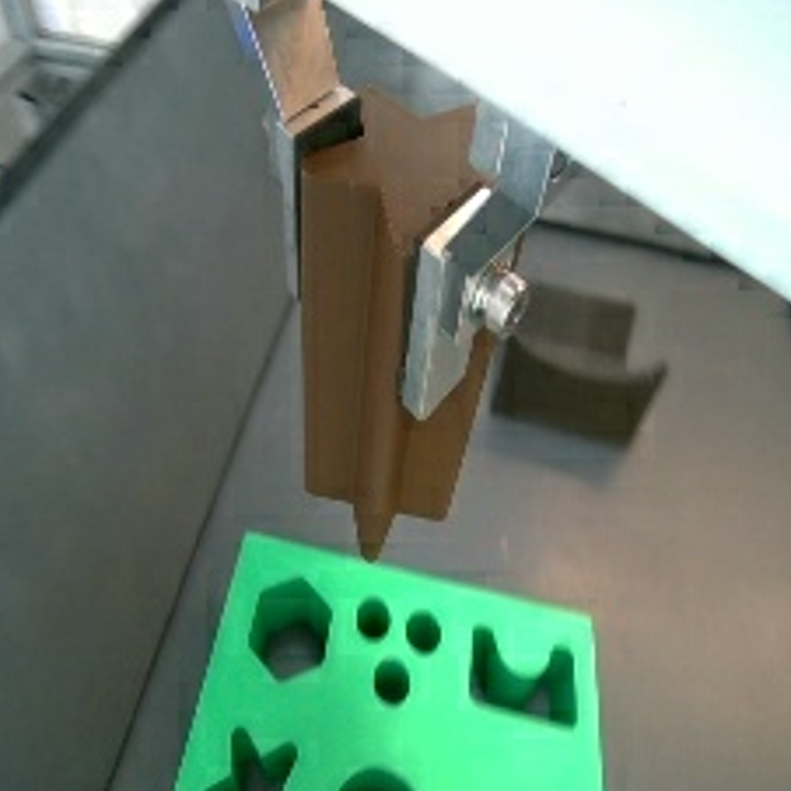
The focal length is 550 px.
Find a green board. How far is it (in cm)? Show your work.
Position in the image: (470, 715)
Endpoints: (201, 707), (596, 707)
Span in the image = 596 - 201 = 395 px
Physical span ≈ 23.1 cm
Depth = focal length · physical span / span in the image = 550 · 23.1 / 395 = 32.2 cm
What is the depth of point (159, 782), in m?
0.346
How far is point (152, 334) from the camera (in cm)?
42.5
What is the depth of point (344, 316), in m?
0.143
